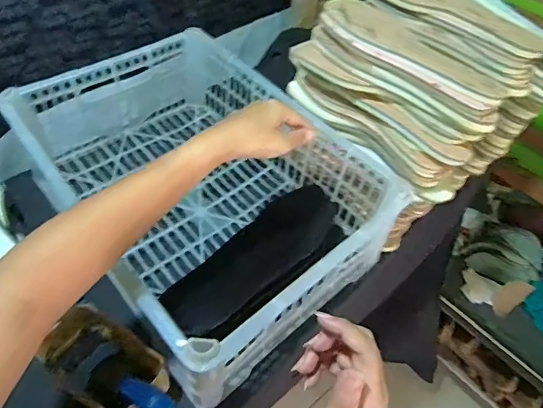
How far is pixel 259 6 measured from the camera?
1.007 m

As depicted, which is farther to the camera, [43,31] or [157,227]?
[43,31]

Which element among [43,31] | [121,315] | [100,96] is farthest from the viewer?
[43,31]

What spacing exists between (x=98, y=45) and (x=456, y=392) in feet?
4.239

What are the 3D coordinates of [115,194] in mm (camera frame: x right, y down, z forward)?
(-123, -8, 326)

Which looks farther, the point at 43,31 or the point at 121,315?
the point at 43,31

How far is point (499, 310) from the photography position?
2.793 ft

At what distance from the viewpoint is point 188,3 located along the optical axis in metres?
0.868

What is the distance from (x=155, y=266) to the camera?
54.4 cm

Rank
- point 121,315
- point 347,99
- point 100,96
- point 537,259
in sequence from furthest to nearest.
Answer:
point 537,259, point 100,96, point 347,99, point 121,315

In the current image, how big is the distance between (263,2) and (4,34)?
586mm

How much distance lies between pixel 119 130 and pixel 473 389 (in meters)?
1.169

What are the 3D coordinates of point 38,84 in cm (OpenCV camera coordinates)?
(-30.9, -15.9, 54.2)

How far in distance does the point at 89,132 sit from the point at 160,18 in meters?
0.348

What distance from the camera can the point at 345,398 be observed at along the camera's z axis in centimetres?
27.2

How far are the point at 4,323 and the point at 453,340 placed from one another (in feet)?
3.437

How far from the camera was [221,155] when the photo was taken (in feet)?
1.208

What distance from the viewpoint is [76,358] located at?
1.524 feet

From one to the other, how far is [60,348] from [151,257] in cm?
14.7

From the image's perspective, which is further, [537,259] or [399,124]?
[537,259]

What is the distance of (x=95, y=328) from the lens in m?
0.475

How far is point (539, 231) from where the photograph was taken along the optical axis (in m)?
0.980

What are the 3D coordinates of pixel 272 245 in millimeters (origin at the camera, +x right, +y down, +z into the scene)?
(1, 50, 514)
